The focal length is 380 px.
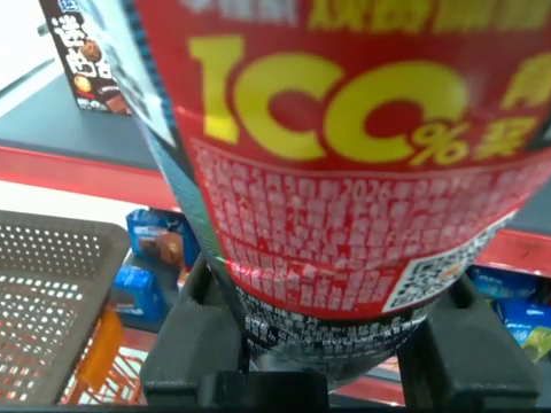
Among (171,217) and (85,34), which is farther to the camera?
(171,217)

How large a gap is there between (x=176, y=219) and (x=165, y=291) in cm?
15.2

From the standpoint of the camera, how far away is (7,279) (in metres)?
0.44

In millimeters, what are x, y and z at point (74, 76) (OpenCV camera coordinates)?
(-226, -147, 440)

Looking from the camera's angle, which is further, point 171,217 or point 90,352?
point 171,217

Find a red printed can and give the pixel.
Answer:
(355, 149)

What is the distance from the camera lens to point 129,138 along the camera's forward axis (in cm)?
43.2

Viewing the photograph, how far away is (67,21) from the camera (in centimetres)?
39.6

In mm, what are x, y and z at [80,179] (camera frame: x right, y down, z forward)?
(-207, -29, 417)

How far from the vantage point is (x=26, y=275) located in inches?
17.31

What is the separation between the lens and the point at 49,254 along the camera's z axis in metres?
0.42

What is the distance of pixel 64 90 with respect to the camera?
499 millimetres

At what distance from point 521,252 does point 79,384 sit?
444 mm

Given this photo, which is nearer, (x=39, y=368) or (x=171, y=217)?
(x=39, y=368)

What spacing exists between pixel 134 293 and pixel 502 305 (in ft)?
2.12

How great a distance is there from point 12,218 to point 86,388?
0.637ft

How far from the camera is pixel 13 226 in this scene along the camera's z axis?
0.41 meters

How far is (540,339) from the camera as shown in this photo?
62.1 centimetres
